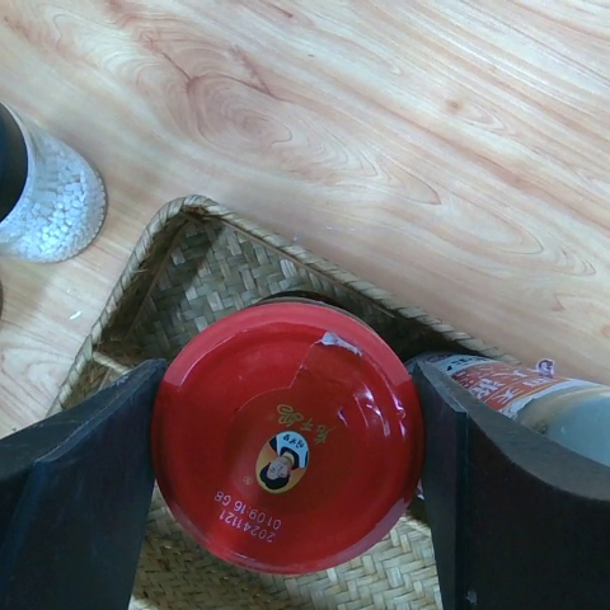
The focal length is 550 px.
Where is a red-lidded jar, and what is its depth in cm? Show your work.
Pixel: (289, 416)
Endpoints: (287, 301), (287, 573)
Apparent size = 573 − 301 = 272 px
Physical size ≈ 6.4 cm
Depth = focal length × physical size ÷ apparent size = 550 × 6.4 ÷ 272 = 12.9 cm
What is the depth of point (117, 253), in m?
0.294
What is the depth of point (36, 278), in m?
0.292
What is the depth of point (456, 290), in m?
0.298
